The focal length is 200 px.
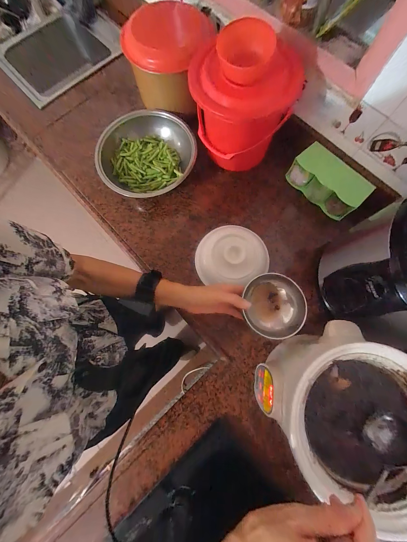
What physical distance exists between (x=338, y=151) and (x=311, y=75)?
18.6 cm

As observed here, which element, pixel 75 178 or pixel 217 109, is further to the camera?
pixel 75 178

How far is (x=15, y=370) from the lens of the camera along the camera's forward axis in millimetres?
189

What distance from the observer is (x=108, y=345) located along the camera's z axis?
36.6 cm

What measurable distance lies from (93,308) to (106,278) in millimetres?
92

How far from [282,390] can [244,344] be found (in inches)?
6.23

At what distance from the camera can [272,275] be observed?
40.6 centimetres

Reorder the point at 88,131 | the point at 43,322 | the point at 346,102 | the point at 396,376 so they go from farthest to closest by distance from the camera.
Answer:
1. the point at 88,131
2. the point at 346,102
3. the point at 396,376
4. the point at 43,322

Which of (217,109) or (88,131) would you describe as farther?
(88,131)

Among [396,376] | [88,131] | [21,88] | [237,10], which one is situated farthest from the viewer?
[21,88]

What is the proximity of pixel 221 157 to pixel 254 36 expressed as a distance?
222 millimetres

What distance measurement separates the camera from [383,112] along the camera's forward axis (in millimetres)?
425

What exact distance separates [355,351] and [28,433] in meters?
0.418

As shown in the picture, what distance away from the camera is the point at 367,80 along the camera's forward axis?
429 mm

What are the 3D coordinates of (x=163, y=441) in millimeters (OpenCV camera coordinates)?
(-92, 395, 469)

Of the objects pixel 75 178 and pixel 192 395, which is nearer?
pixel 192 395

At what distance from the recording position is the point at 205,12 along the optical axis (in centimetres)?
53.3

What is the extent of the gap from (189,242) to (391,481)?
568 millimetres

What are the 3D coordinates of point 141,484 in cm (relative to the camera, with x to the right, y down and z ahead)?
(-13.7, 47.3, 45.1)

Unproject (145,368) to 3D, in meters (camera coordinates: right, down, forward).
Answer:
(-0.272, 0.463, 0.960)

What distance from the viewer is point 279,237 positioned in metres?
0.583

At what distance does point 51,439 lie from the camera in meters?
0.199

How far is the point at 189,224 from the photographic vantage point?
0.590 meters
